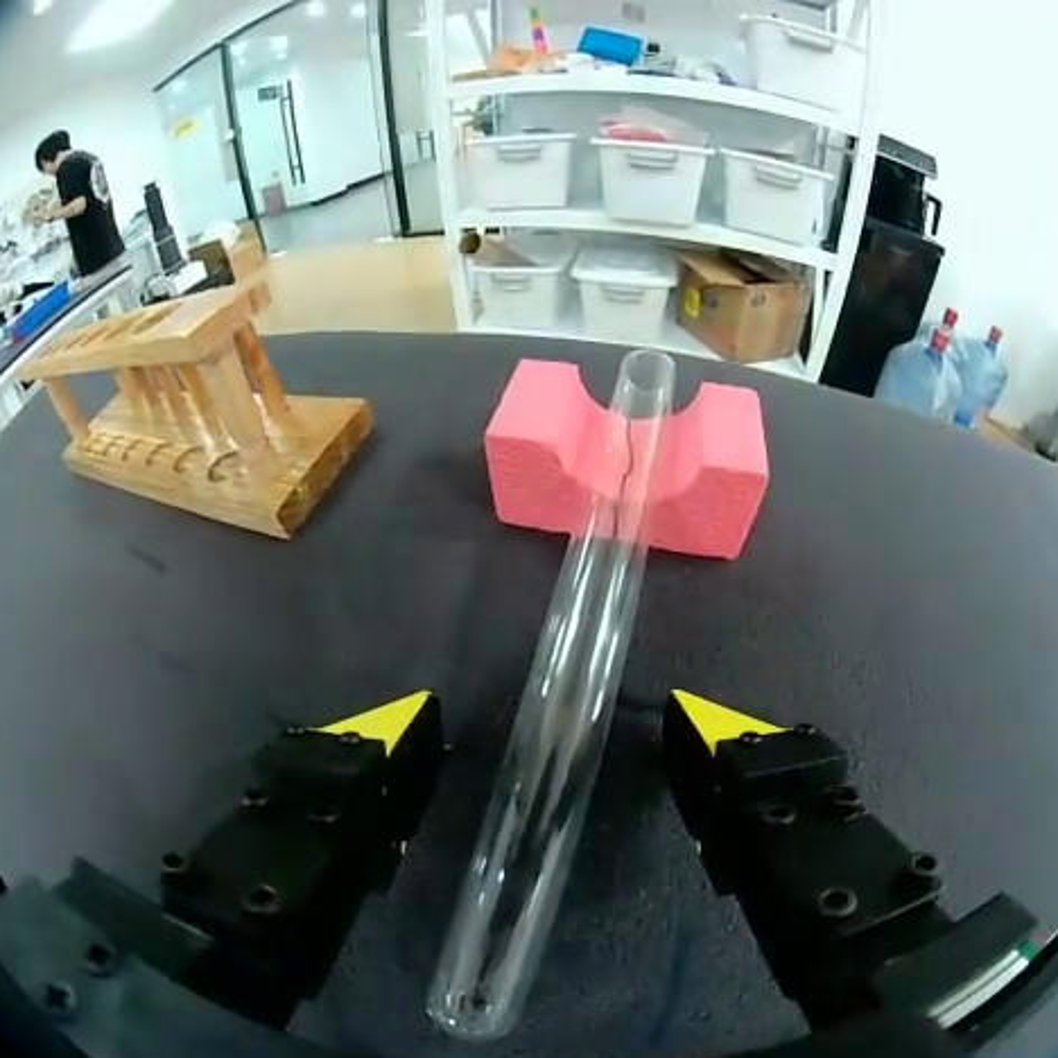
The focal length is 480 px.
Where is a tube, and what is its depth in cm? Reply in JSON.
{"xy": [532, 826], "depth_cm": 9.1}
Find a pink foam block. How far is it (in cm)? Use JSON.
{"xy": [545, 428], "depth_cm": 13.5}
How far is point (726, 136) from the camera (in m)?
1.134
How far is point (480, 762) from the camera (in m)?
0.106
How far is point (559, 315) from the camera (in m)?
1.418
